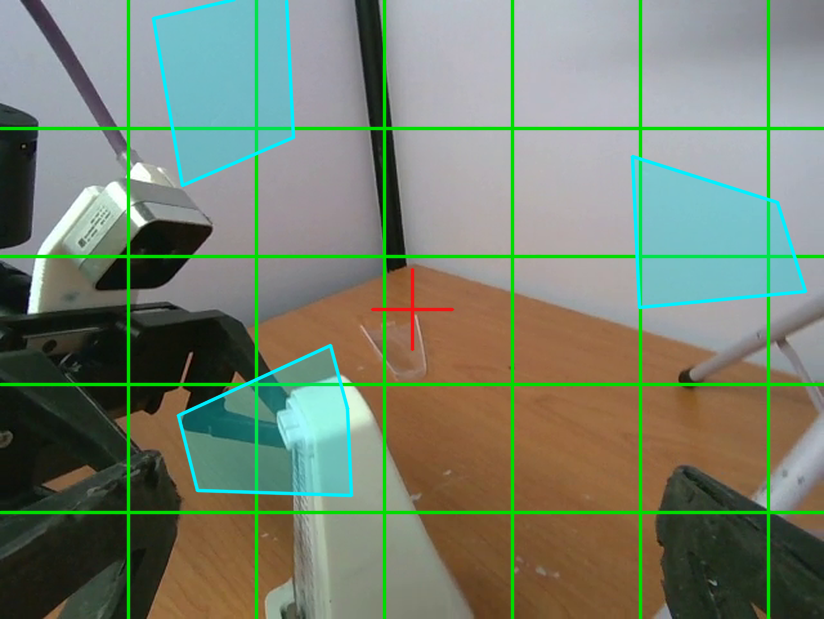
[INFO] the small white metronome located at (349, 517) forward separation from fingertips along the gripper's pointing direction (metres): 0.064
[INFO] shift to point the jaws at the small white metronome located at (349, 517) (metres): 0.026 to the left; 0.089 down
